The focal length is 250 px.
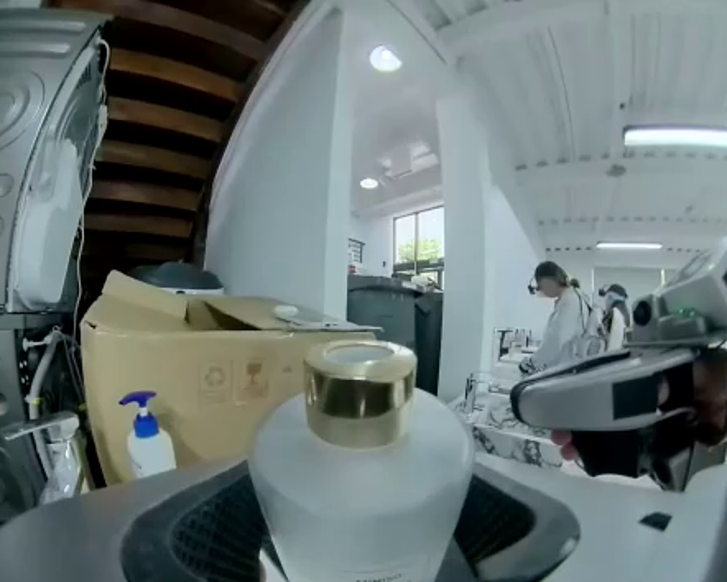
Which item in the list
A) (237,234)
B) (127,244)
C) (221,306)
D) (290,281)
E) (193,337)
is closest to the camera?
(193,337)

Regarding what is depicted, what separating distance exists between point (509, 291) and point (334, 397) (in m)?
6.183

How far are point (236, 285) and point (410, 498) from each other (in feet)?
4.975

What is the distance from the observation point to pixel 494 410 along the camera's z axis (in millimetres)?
985

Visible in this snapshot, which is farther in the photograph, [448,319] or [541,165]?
[541,165]

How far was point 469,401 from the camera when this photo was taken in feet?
2.997

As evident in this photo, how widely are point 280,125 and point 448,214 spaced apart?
3.365ft

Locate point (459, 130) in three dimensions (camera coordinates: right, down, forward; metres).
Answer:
(0.599, -1.023, 1.436)

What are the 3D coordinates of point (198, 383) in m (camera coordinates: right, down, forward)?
(-0.236, 0.125, 0.293)

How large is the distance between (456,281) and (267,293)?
0.989m

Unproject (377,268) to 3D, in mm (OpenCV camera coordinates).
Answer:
(353, -566, 6337)

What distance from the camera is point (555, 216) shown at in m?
3.589

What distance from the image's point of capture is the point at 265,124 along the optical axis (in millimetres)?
1321

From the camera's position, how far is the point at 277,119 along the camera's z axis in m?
1.205

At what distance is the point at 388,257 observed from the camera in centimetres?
654.0

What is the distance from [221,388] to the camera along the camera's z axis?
0.317 metres

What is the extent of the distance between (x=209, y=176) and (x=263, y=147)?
563 mm

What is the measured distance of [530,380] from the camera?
12.8 cm

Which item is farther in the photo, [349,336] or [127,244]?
[127,244]

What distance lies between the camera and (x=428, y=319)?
5.128ft

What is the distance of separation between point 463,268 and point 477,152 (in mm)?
709

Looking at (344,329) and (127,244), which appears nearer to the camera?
(344,329)

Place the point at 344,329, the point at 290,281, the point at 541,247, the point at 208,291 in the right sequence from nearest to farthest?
the point at 344,329 → the point at 290,281 → the point at 208,291 → the point at 541,247
